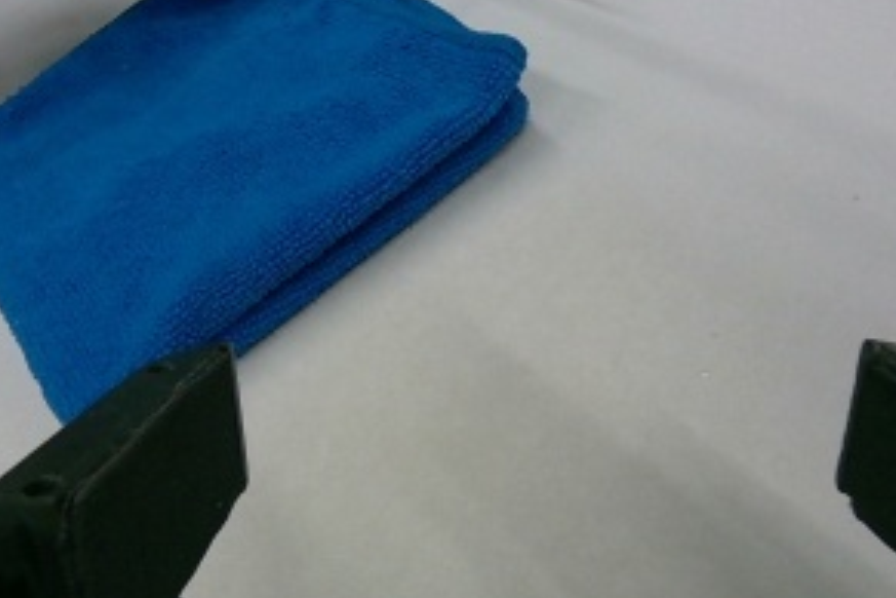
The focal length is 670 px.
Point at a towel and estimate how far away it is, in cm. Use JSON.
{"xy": [266, 118], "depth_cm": 20.5}
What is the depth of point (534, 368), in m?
0.154
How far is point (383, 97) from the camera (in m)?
0.195
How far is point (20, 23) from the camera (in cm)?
30.4
